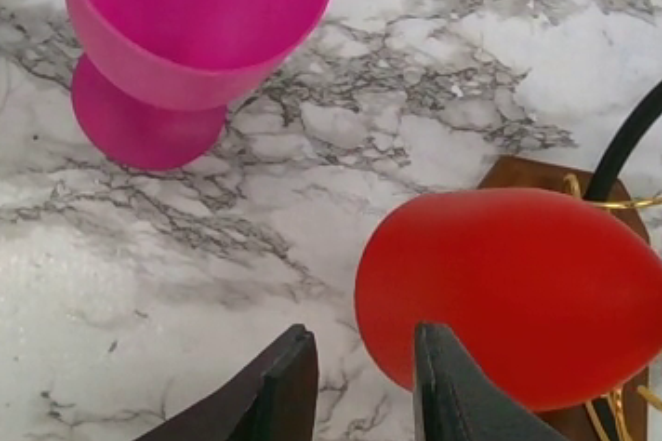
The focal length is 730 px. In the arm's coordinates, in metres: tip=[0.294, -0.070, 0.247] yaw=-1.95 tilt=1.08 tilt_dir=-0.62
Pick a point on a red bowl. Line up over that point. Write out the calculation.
Red bowl: pixel (514, 296)
Going straight down, the gripper lands at: (184, 353)
Offset right in the picture ≈ 0.085 m
Offset up in the picture ≈ 0.018 m
Picture right, in the arm's axes = (cos(yaw), sin(yaw)) = (cos(-1.95), sin(-1.95)) = (-0.370, -0.929)
Picture up, in the arm's axes = (-sin(yaw), cos(yaw)) = (0.929, -0.370)
Move = offset right × picture right + offset up × picture up = 0.085 × (-0.370, -0.929) + 0.018 × (0.929, -0.370) = (-0.015, -0.086) m
New position = tip + move = (0.294, -0.070) + (-0.015, -0.086) = (0.279, -0.156) m
Distance to move = √((-0.015)² + (-0.086)²) = 0.087 m
Lined up before the move (within 0.02 m)? 0.087 ≥ 0.02, so no
